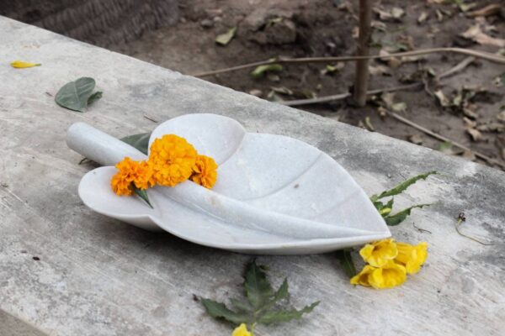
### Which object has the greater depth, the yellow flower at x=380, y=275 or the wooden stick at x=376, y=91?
The wooden stick.

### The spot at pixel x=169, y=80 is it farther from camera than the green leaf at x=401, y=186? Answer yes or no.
Yes.

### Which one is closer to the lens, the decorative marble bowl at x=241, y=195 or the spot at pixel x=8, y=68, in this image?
The decorative marble bowl at x=241, y=195.

